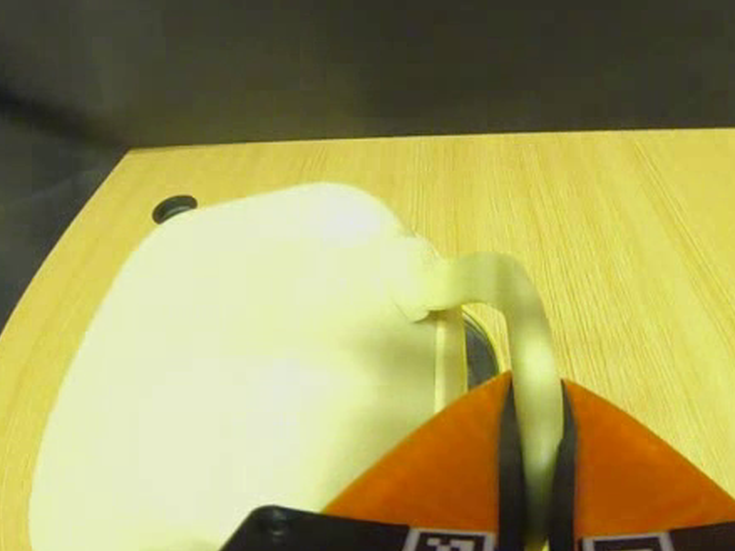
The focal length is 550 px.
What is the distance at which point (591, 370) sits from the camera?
37.2 cm

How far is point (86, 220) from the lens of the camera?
0.583m

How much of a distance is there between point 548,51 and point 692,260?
27.1cm

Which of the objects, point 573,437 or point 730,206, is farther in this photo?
point 730,206

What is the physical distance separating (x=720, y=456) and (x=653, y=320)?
145 mm

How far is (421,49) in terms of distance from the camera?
46.5cm

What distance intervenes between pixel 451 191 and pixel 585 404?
0.438m

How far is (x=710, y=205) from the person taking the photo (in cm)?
45.2

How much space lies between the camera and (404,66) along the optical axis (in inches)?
19.09

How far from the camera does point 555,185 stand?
521mm

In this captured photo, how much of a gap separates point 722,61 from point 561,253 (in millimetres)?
299

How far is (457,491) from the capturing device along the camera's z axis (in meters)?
0.096

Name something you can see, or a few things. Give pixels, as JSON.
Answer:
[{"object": "small pale cream suitcase", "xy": [223, 375]}]

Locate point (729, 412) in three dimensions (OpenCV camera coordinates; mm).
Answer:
(243, 129, 310)

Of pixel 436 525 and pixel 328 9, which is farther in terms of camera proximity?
pixel 328 9

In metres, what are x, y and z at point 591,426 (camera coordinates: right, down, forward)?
(0.050, 0.044, 0.116)

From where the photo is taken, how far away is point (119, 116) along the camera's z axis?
0.583 m

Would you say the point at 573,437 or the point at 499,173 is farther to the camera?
the point at 499,173
